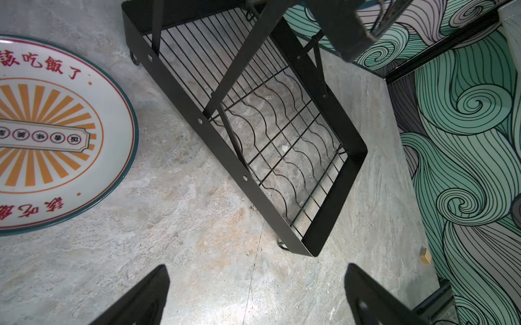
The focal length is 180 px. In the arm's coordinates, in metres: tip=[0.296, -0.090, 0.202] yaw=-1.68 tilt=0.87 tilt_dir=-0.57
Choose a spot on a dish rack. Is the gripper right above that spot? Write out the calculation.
Dish rack: at (198, 51)
Spot straight below the gripper: (191, 243)
Error right in the picture ≈ -0.018 m, after correcting for the viewing angle (in raw pixels, the point is right of the landing spot)
Error up in the picture ≈ 0.302 m
Picture right, in the arm's axes = (cos(yaw), sin(yaw)) = (cos(-1.68), sin(-1.68)) = (-0.109, -0.994)
Picture up, in the arm's axes = (-sin(yaw), cos(yaw)) = (0.994, -0.109)
Move = error right · picture right + error up · picture up = -0.018 · (-0.109, -0.994) + 0.302 · (0.994, -0.109) = (0.302, -0.015) m
Goal = tip + move = (0.296, -0.090) + (0.302, -0.015) = (0.598, -0.105) m
Length of the move = √(0.302² + (-0.015)²) = 0.302 m
Lined up (within 0.02 m)? 0.302 ≥ 0.02, so no
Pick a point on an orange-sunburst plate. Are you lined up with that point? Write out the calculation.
Orange-sunburst plate: at (69, 123)
Spot straight below the gripper: (191, 243)
Error right in the picture ≈ -0.155 m
Error up in the picture ≈ 0.135 m
Picture right, in the arm's axes = (cos(yaw), sin(yaw)) = (cos(-1.68), sin(-1.68)) = (-0.109, -0.994)
Picture up, in the arm's axes = (-sin(yaw), cos(yaw)) = (0.994, -0.109)
Move = error right · picture right + error up · picture up = -0.155 · (-0.109, -0.994) + 0.135 · (0.994, -0.109) = (0.151, 0.139) m
Goal = tip + move = (0.296, -0.090) + (0.151, 0.139) = (0.447, 0.049) m
Length of the move = √(0.151² + 0.139²) = 0.205 m
Lined up (within 0.02 m)? 0.205 ≥ 0.02, so no
